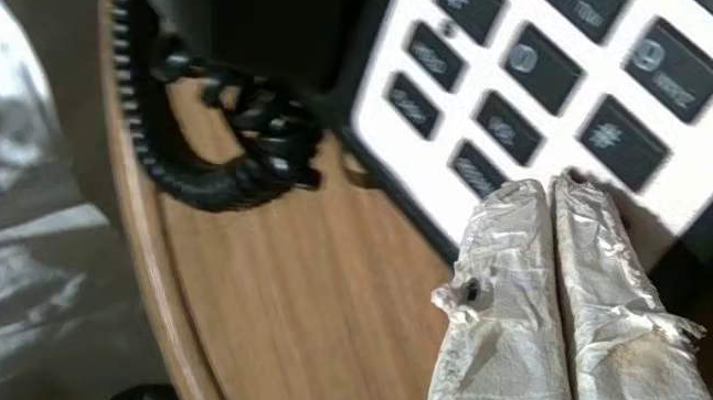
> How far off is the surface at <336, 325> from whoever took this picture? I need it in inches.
9.2
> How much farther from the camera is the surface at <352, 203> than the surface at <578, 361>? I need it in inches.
5.5
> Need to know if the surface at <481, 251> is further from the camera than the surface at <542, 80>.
No.
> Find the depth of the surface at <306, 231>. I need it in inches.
9.4
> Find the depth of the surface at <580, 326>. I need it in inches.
3.4
